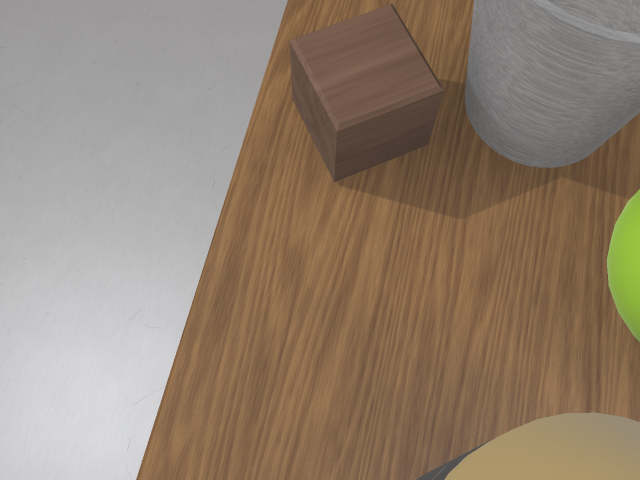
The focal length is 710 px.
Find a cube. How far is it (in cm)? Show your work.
Pixel: (364, 91)
Endpoints: (339, 22), (393, 158)
Size in the image = sqrt((393 - 339)**2 + (158 - 22)**2) = 146 px
Real size ~ 5.3 cm
Distance from the camera = focal length * real size / size in the image = 710 * 5.3 / 146 = 25.8 cm
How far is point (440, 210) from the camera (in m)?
0.27
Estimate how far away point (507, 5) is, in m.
0.20
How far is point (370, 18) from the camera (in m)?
0.25
